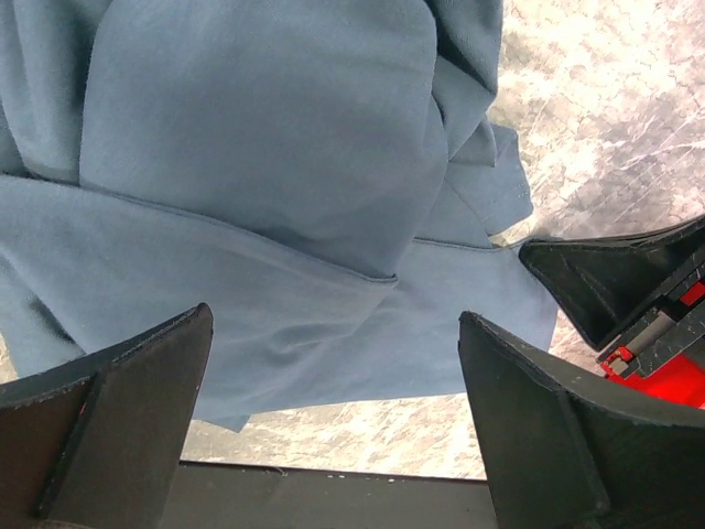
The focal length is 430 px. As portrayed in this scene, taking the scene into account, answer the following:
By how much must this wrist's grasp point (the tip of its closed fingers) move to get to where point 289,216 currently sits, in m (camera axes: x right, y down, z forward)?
(-0.020, -0.039, 0.028)

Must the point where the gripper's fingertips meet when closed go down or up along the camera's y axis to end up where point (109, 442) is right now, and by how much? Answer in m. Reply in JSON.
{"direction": "down", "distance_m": 0.018}

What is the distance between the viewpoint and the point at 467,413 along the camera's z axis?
0.37m

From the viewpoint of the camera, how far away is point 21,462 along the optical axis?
0.07m

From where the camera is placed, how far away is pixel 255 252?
178mm

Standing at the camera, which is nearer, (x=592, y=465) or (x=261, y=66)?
(x=592, y=465)

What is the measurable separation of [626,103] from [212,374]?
294 mm

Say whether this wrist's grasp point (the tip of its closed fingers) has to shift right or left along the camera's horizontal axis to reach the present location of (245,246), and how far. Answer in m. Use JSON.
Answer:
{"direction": "left", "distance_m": 0.037}

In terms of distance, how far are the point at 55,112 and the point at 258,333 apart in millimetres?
124

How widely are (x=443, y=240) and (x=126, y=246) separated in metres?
0.16

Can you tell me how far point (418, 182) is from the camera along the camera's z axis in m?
0.19

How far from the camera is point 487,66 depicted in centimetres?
17.7

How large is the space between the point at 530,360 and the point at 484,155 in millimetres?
164

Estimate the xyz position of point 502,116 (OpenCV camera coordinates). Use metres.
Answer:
(0.086, -0.085, 0.242)

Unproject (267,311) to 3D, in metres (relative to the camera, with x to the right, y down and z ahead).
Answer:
(-0.040, 0.021, 0.204)

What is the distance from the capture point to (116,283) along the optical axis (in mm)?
161

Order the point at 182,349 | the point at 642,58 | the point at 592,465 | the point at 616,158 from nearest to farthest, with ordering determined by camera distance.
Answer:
the point at 592,465, the point at 182,349, the point at 642,58, the point at 616,158

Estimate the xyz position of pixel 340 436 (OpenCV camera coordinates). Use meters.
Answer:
(-0.008, 0.129, 0.328)

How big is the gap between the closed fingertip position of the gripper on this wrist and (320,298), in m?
0.05

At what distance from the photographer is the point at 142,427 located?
10.1 centimetres

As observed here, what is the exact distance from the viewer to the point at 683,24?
25.3 centimetres

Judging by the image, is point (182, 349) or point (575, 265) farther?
point (575, 265)

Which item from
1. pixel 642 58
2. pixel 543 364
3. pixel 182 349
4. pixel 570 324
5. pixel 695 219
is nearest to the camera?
pixel 543 364

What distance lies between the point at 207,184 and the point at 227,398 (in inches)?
5.11

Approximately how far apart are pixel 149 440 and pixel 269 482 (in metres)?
0.25

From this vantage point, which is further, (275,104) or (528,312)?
(528,312)

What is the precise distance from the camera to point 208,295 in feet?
0.61
